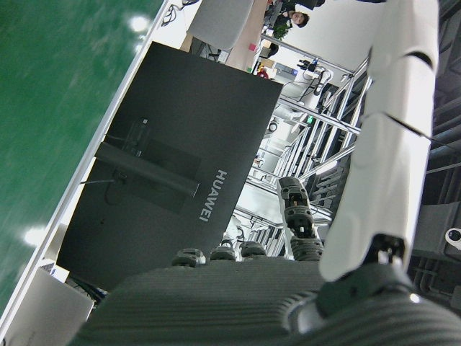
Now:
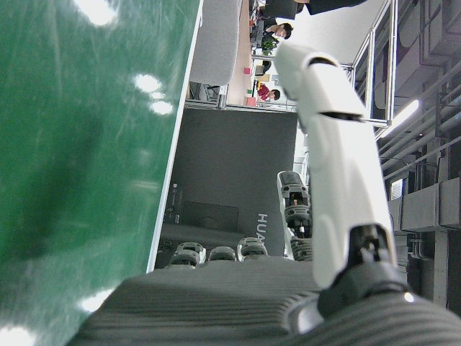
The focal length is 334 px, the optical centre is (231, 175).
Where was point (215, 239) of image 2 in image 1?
[170, 181]
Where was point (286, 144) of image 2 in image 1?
[264, 110]
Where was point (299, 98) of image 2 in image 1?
moved
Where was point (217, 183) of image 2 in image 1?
[187, 130]
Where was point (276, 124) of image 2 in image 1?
[260, 88]
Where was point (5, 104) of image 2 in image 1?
out of view
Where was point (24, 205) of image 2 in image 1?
out of view
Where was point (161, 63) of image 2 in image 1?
out of view
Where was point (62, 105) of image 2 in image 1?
out of view
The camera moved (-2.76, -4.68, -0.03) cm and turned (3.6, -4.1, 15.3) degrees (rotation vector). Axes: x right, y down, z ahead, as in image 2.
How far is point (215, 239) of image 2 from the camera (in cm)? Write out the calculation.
In image 1: (170, 181)
Lens distortion: small
Corrected for the turn = (170, 181) rotated by (-3.6, 4.1, -15.3) degrees = (200, 214)
Shift in y = 214 - 239 = -25 px
Pixels from centre = 214 - 175 = 39 px
Depth = (focal length * move down - pixels from centre * move ahead) / shift = (334 * (-4.68) - 39 * (-0.03)) / (-25) = (-1563.12 - (-1.17)) / (-25) = -1561.95 / (-25) = 62.5 cm
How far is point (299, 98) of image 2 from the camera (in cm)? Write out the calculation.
In image 1: it moved, so can't triangulate
Depth ≈ 9.6 cm
